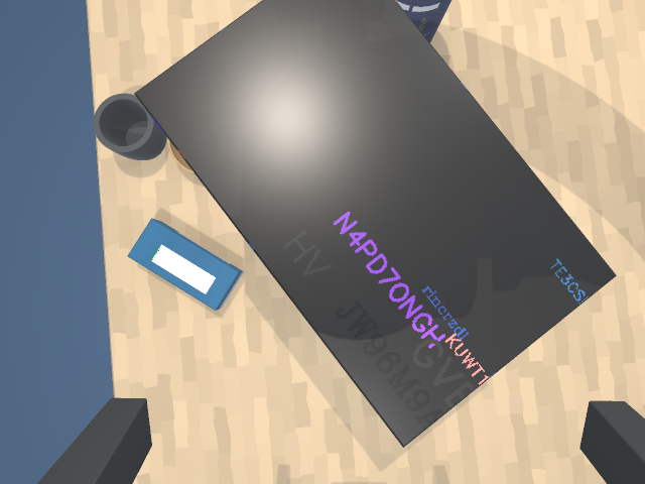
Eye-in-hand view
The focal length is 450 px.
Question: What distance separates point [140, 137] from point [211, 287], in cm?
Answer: roughly 15.7 centimeters

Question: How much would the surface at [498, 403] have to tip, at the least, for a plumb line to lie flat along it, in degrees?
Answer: roughly 90°

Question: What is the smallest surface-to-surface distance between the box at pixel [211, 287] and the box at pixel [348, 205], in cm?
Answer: roughly 3.8 centimeters

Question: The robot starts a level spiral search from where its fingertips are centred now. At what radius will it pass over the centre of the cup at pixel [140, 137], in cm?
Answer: roughly 23.1 centimeters

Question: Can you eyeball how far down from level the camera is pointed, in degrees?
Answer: roughly 86°

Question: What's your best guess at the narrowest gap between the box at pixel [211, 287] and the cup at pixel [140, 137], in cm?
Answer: roughly 5.4 centimeters

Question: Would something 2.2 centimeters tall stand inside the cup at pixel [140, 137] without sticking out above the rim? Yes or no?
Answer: yes

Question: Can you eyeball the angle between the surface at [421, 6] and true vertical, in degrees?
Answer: roughly 0°

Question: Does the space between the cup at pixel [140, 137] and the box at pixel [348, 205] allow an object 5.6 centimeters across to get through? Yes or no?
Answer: yes

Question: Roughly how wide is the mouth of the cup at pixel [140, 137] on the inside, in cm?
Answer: roughly 4.0 centimeters

